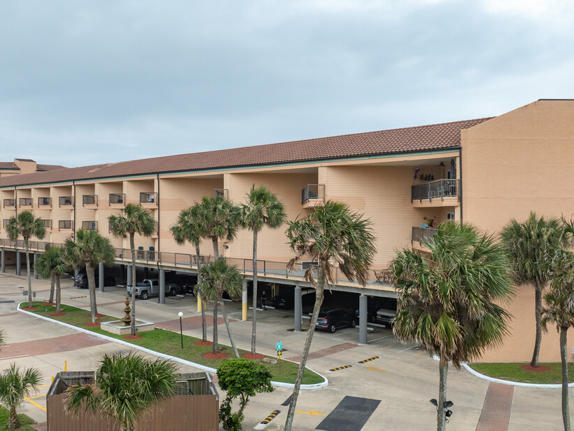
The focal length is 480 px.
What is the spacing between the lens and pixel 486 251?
11.7 m

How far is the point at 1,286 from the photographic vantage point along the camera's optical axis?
52.6 metres

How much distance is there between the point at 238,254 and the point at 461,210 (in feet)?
64.0

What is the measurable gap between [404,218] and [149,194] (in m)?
26.7

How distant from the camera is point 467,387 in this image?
21036 mm

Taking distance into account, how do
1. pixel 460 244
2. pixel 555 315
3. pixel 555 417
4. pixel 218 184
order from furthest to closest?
pixel 218 184
pixel 555 417
pixel 555 315
pixel 460 244

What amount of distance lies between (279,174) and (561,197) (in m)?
20.4

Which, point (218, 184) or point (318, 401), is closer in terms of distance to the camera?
point (318, 401)

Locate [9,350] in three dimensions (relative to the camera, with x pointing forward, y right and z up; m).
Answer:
(26.56, -15.41, -7.50)

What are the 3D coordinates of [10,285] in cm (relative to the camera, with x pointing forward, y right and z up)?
(5338, -3081, -781)

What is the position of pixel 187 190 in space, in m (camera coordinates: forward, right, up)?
(45.50, -9.39, 2.38)

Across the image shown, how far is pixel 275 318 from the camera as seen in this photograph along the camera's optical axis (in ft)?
120

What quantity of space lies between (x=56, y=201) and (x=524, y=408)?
56.1 meters

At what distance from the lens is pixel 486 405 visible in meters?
18.8

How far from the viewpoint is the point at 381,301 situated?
3985 centimetres

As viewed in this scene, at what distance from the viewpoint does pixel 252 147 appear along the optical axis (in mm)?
40890

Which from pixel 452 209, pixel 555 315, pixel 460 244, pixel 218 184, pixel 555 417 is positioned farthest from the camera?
pixel 218 184

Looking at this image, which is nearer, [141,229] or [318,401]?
[318,401]

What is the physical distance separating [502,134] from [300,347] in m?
15.6

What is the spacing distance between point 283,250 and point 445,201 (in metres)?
16.5

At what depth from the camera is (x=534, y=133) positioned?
80.4 ft

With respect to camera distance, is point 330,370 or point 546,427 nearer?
point 546,427

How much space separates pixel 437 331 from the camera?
11.2 metres
